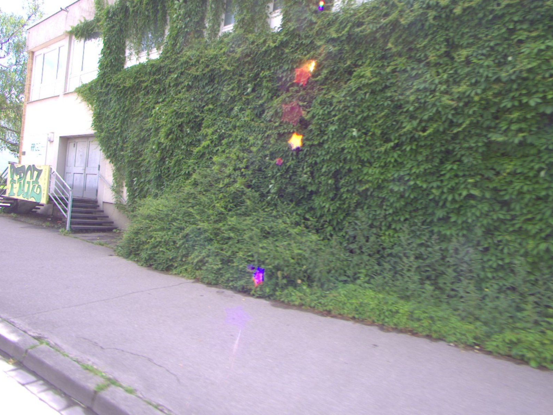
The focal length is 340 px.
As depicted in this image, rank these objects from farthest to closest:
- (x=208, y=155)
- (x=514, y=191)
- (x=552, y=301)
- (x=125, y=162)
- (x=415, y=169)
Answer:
1. (x=125, y=162)
2. (x=208, y=155)
3. (x=415, y=169)
4. (x=514, y=191)
5. (x=552, y=301)

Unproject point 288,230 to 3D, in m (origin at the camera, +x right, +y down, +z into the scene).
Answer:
(0.20, 0.39, 5.91)

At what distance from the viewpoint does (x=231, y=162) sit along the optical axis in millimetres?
7162

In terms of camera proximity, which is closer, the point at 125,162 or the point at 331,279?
the point at 331,279

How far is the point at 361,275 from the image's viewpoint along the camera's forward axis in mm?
5333

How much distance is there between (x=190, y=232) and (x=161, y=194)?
5.65 ft

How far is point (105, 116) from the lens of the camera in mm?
11129

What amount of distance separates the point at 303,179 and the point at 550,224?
3562 mm

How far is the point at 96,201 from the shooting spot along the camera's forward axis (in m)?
11.5

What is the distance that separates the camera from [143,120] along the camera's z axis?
32.5 ft

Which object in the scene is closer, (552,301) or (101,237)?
(552,301)

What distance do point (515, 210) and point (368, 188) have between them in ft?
6.63

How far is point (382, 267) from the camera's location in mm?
5536

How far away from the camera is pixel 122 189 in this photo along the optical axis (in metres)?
10.7

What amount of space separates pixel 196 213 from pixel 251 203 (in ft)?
3.58

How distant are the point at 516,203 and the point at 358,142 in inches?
94.2

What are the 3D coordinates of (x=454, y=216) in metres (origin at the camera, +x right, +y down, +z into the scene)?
(2.55, 0.13, 5.00)

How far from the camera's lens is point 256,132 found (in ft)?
23.6

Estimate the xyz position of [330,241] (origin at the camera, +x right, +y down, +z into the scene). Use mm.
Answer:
(964, 595, 6142)

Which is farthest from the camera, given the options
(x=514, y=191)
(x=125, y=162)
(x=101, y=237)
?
(x=125, y=162)

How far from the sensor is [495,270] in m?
4.72

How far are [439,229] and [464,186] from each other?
2.20 feet

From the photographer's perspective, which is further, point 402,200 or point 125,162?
point 125,162
